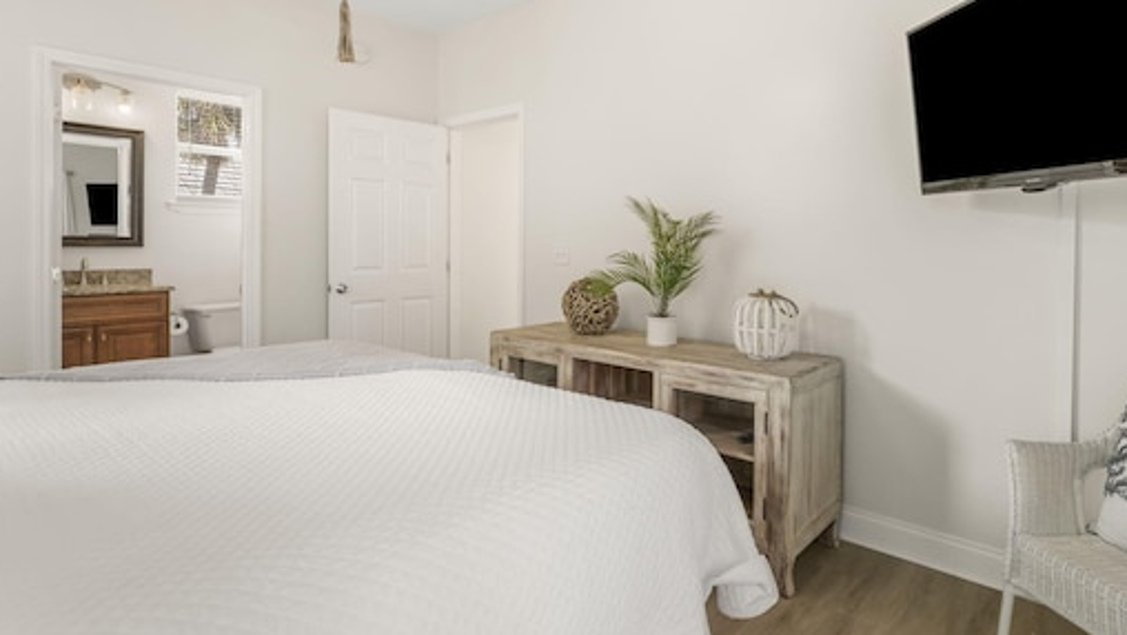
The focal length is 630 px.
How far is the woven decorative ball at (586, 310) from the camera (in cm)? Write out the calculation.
Opposite edges: (589, 276), (589, 336)
True span ≈ 28.6 cm
Span in the image = 336 − 276 = 60 px
Depth = focal length × true span ÷ span in the image = 630 × 28.6 ÷ 60 = 300.3 cm
